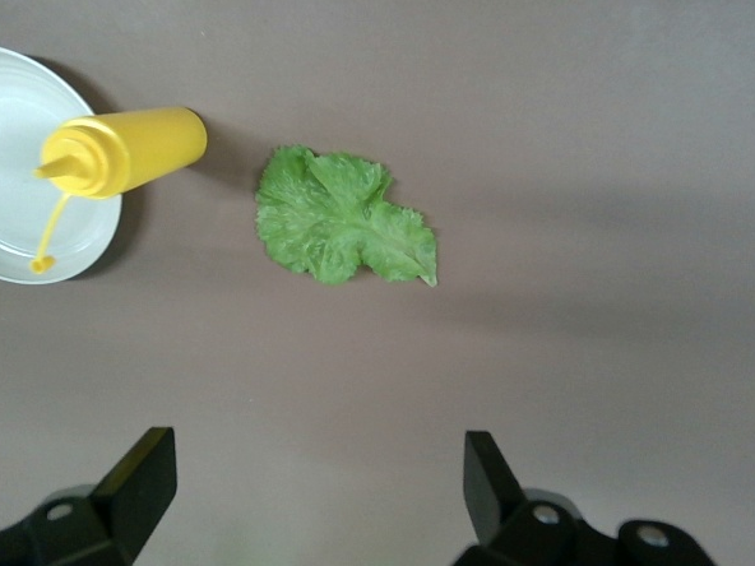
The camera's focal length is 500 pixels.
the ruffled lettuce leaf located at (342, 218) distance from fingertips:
268 mm
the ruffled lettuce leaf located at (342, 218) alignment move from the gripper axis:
right by 2 mm / up by 67 mm
